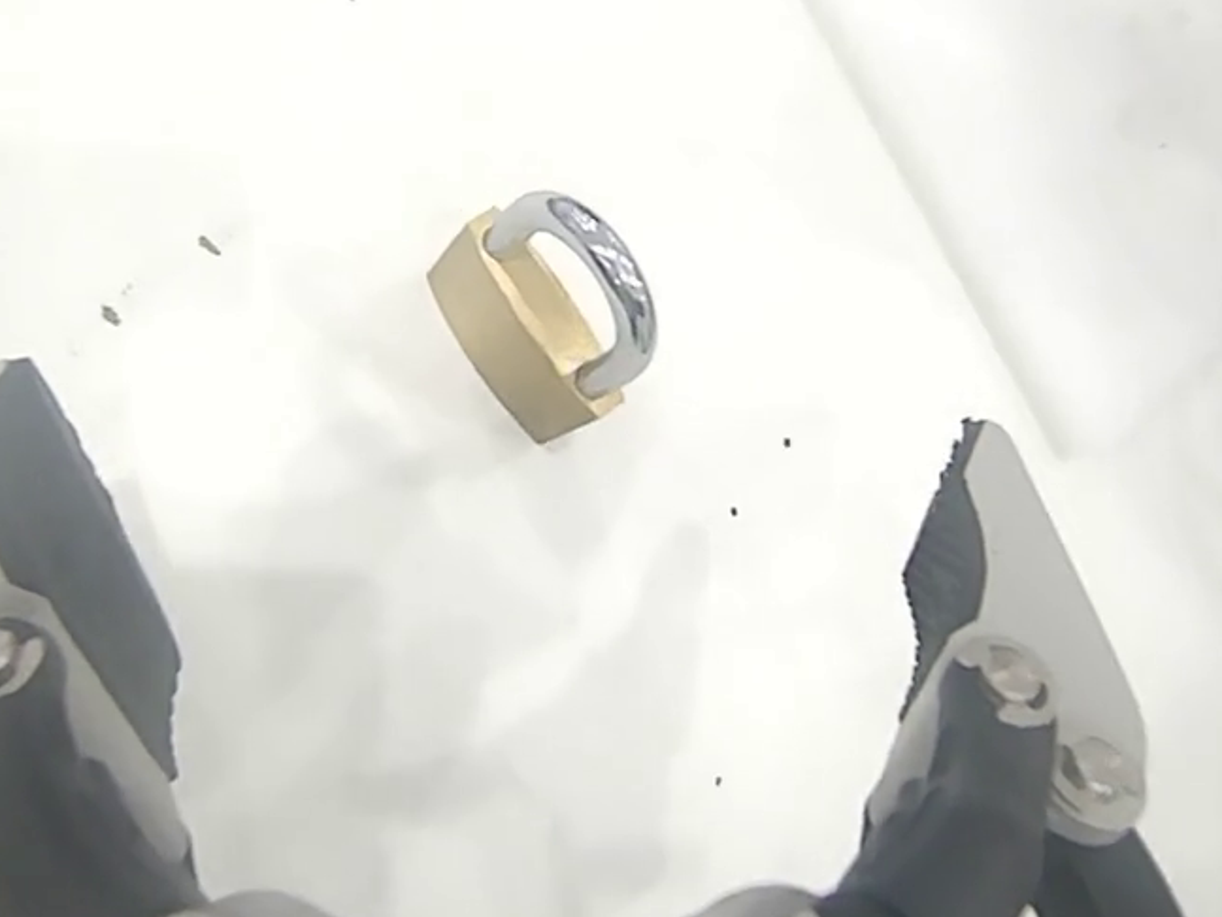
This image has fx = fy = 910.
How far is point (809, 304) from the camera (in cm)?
22.8
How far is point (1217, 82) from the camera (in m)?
0.314
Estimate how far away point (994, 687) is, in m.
0.081
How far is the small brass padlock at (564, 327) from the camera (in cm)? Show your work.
Real size: about 4.2 cm
Endpoints: (487, 212), (617, 406)
Apparent size = sqrt((617 - 487)^2 + (406 - 212)^2) = 234 px
Depth = focal length * real size / apparent size = 910 * 4.2 / 234 = 16.3 cm
